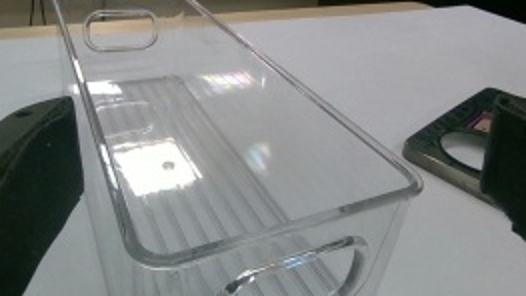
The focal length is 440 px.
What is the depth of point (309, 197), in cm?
21.1
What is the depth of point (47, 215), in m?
0.079
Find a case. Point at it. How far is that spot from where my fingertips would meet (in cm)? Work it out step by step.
Where the fingertips would meet: at (275, 114), depth ~ 11.4 cm
Case: at (249, 195), depth ~ 24.5 cm
Forward = object depth - fingertip depth = 24.5 - 11.4 = 13.1 cm
Right of the fingertips ~ -0.4 cm
Down from the fingertips ~ 5.4 cm
Straight-line distance = sqrt(forward**2 + right**2 + down**2) = sqrt(13.1**2 + (-0.4)**2 + 5.4**2) = 14.2 cm
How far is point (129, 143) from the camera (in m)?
0.280
